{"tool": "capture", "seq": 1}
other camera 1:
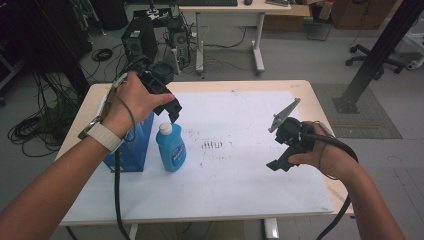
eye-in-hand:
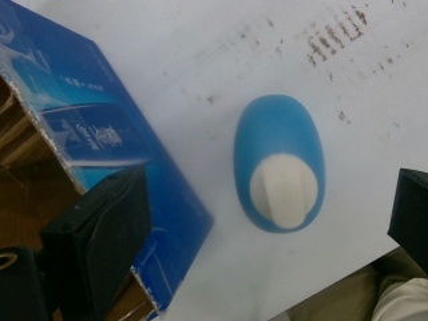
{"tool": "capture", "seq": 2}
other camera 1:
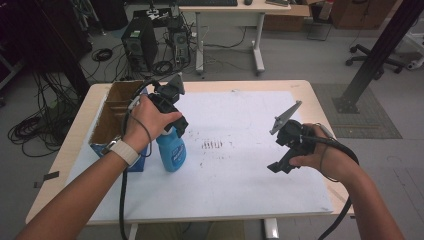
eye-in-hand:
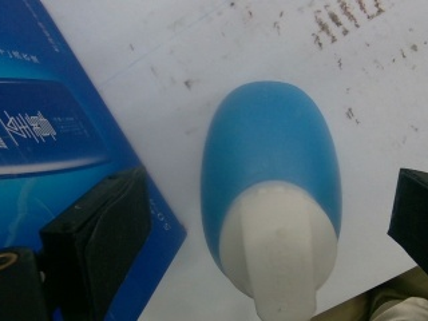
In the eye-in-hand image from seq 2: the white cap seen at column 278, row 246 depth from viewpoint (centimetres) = 7
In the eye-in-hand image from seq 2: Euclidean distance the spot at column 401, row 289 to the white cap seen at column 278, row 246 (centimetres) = 47
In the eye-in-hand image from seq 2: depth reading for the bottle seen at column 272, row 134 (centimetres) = 9
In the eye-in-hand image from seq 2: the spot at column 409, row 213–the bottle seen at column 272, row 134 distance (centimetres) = 5
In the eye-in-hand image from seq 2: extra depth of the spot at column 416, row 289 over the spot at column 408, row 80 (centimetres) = 16
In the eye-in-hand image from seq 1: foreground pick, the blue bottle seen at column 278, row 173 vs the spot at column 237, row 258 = blue bottle seen at column 278, row 173
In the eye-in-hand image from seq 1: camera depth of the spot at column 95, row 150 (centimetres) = 21
